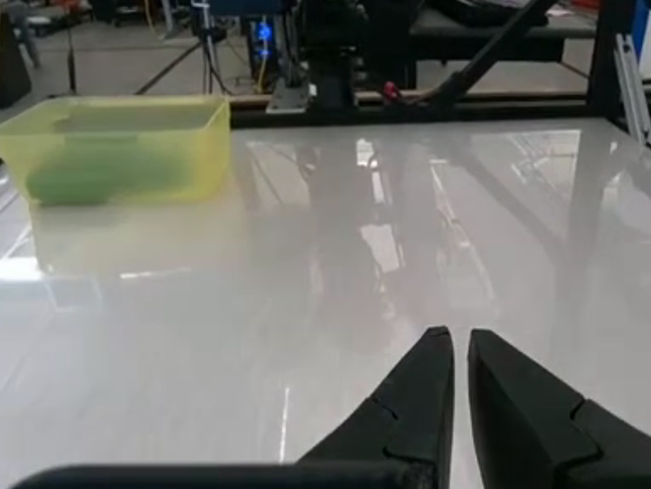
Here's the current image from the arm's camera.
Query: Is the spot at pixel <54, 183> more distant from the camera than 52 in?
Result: nope
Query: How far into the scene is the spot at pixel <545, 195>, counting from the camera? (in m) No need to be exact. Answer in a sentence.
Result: Along the camera's viewing axis, the spot at pixel <545, 195> is 0.49 m out.
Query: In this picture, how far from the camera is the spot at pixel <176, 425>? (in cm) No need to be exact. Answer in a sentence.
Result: The spot at pixel <176, 425> sits 30 cm from the camera.
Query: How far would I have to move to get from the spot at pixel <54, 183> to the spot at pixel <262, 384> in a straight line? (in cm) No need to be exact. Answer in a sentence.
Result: The spot at pixel <54, 183> and the spot at pixel <262, 384> are 33 cm apart.
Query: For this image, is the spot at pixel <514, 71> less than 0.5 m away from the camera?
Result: nope
